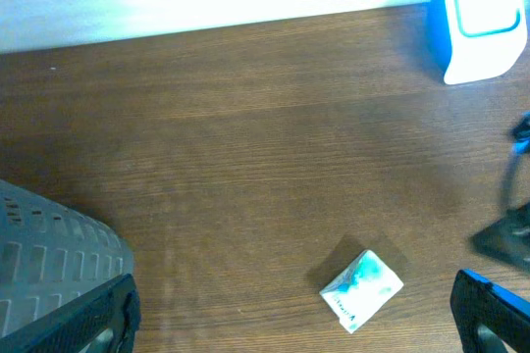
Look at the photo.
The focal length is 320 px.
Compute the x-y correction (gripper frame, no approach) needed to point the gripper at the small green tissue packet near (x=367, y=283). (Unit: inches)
2.9 inches to the right and 6.9 inches down

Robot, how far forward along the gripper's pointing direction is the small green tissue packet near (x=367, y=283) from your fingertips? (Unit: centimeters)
about 18.1 centimeters

